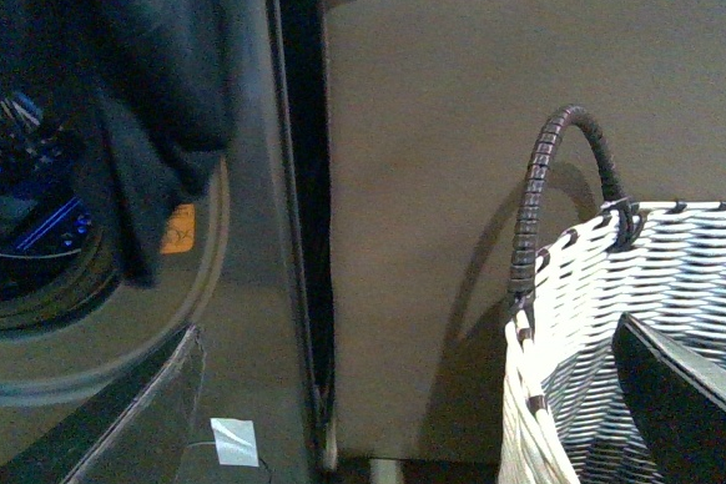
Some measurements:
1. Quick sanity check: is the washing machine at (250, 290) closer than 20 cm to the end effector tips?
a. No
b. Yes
a
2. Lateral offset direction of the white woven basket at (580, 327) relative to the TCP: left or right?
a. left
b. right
b
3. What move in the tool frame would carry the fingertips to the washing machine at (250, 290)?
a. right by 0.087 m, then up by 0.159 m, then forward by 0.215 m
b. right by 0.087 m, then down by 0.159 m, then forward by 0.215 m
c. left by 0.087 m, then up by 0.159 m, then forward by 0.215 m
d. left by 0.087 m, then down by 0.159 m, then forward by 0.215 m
d
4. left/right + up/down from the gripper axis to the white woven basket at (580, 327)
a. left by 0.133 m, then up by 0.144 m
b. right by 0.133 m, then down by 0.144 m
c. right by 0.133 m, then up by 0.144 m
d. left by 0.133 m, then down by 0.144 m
b
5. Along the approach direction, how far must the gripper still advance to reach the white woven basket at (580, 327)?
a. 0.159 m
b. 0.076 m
a
